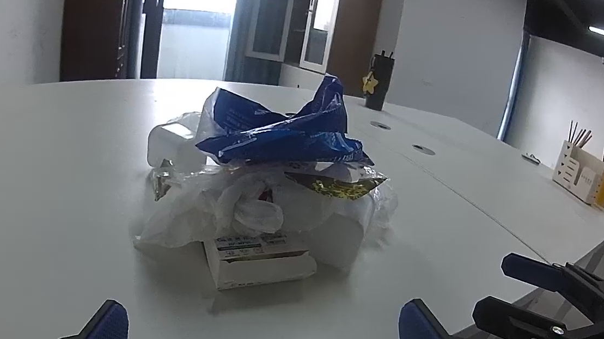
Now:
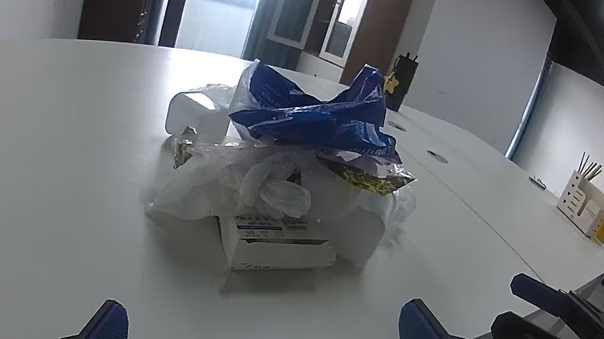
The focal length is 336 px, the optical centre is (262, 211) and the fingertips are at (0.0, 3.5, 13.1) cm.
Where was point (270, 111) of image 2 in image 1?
[235, 135]
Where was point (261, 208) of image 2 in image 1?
[238, 229]
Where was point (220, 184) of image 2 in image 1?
[198, 211]
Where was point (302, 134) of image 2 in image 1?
[269, 152]
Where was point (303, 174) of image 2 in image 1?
[274, 191]
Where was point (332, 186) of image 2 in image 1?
[303, 198]
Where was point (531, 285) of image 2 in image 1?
[523, 264]
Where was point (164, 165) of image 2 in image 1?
[148, 198]
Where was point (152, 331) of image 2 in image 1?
out of view
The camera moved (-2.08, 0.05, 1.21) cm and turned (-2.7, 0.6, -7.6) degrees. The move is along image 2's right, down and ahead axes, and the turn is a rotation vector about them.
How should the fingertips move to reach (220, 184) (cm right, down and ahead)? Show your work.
In image 1: (198, 211)
Lens distortion: small
Without the rotation = (198, 211) rotated by (2.7, -0.6, 7.6) degrees = (196, 186)
Parallax in x = 196 − 220 = -24 px
Pixels from centre = 196 − 262 = -66 px
Depth = (focal length × move right − pixels from centre × move ahead) ÷ parallax = (336 × (-2.08) − (-66) × 1.21) ÷ (-24) = (-698.88 − (-79.86)) ÷ (-24) = -619.02 ÷ (-24) = 25.8 cm
Right of the camera = (x − centre x) × depth ÷ focal length = (220 − 262) × 25.8 ÷ 336 = -3.2 cm
Down from the camera = (y − centre y) × depth ÷ focal length = (184 − 211) × 25.8 ÷ 336 = -2.1 cm
From the fingertips = (right, down, depth) − fingertips = (-3.2, -2.1, 25.8) − (0.0, 3.5, 13.1) = (-3.2, -5.6, 12.7) cm
Between the fingers? no
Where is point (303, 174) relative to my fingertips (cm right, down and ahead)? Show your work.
In image 1: (274, 191)
Lens distortion: small
Without the rotation = (274, 191) rotated by (2.7, -0.6, 7.6) degrees = (274, 177)
Parallax in x = 274 − 303 = -29 px
Pixels from centre = 274 − 262 = 12 px
Depth = (focal length × move right − pixels from centre × move ahead) ÷ parallax = (336 × (-2.08) − 12 × 1.21) ÷ (-29) = (-698.88 − 14.52) ÷ (-29) = -713.4 ÷ (-29) = 24.6 cm
Right of the camera = (x − centre x) × depth ÷ focal length = (303 − 262) × 24.6 ÷ 336 = 3.0 cm
Down from the camera = (y − centre y) × depth ÷ focal length = (174 − 211) × 24.6 ÷ 336 = -2.7 cm
From the fingertips = (right, down, depth) − fingertips = (3.0, -2.7, 24.6) − (0.0, 3.5, 13.1) = (3.0, -6.2, 11.5) cm
Between the fingers? no
